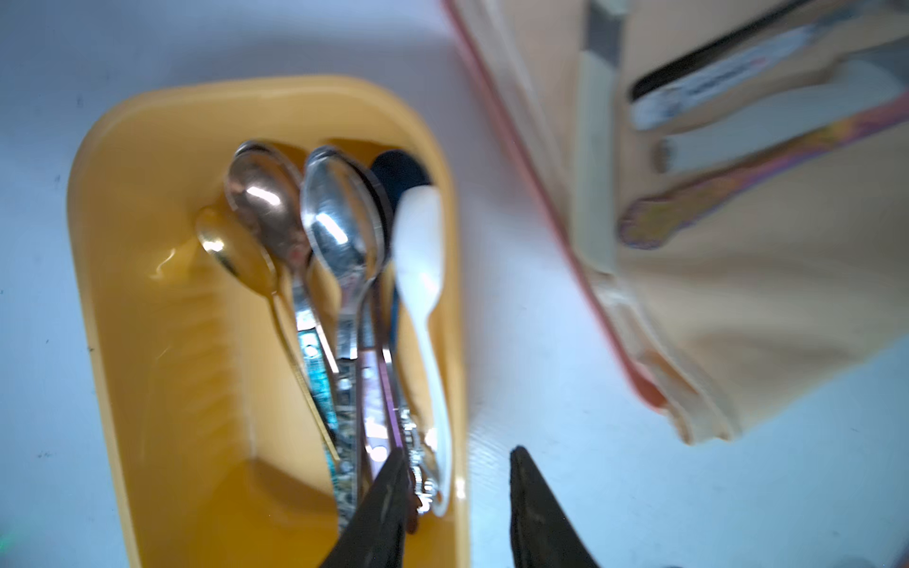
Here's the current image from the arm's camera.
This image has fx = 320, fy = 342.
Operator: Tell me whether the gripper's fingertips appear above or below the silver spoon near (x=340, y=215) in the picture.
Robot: In the picture, the gripper's fingertips are below the silver spoon near (x=340, y=215).
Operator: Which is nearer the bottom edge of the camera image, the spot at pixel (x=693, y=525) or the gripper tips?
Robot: The spot at pixel (x=693, y=525) is closer to the bottom edge than the gripper tips.
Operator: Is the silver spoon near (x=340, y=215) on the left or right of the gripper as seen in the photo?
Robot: Going by the photo, left.
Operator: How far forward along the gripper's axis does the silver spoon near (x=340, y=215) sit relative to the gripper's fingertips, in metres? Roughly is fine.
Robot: 0.08 metres from the fingertips.
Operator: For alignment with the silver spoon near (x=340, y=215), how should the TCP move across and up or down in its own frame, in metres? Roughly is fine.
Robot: Go 0.05 metres left and 0.05 metres up.
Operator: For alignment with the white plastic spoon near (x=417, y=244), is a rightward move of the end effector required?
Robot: nope
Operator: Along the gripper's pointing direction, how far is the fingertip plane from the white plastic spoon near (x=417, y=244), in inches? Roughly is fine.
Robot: 3 inches.
